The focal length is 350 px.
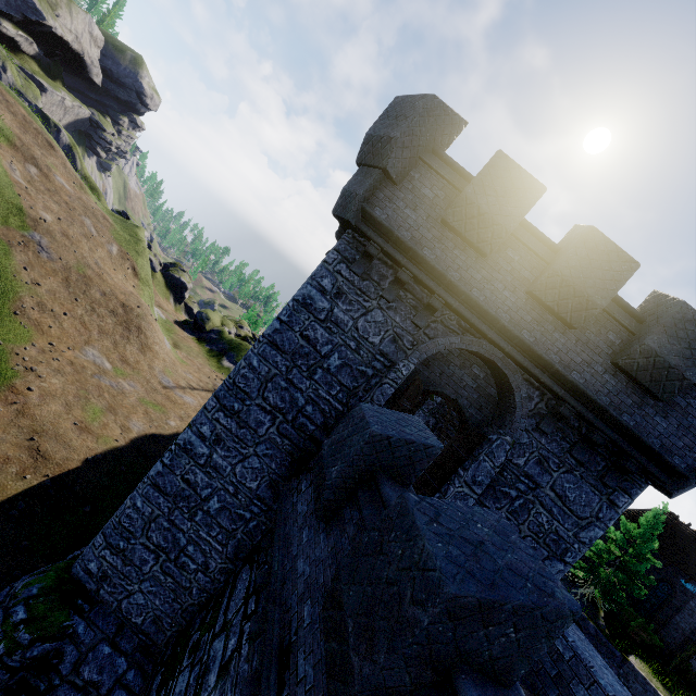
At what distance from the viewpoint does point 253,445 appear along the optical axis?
905 centimetres

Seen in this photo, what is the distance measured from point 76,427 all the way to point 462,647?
19324 mm

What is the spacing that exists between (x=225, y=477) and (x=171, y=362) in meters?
23.6

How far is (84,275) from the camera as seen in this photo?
25922 mm

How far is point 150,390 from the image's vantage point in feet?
77.0

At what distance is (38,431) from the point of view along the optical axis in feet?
49.1

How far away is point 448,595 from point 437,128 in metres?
8.74

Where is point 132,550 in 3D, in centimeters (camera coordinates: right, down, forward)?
(-581, 545, 936)

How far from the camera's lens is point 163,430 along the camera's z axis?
20.8 metres

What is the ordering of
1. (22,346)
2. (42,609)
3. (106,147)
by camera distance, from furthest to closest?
(106,147)
(22,346)
(42,609)

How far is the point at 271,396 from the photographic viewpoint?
898cm

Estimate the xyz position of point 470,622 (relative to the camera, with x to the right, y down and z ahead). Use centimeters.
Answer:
(101, 227, 288)

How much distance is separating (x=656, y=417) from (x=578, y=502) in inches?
107

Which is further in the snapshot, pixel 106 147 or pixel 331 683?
pixel 106 147

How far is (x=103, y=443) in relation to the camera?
16812 millimetres

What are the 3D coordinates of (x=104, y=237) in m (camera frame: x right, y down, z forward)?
(-22.39, -10.17, 32.06)

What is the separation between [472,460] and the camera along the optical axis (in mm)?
9109

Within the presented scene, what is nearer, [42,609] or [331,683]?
[331,683]

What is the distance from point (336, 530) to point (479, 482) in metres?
4.50

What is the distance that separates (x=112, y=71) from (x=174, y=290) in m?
52.0

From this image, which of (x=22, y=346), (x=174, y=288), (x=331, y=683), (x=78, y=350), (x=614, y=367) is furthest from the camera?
(x=174, y=288)

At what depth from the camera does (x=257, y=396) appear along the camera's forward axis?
9000 millimetres
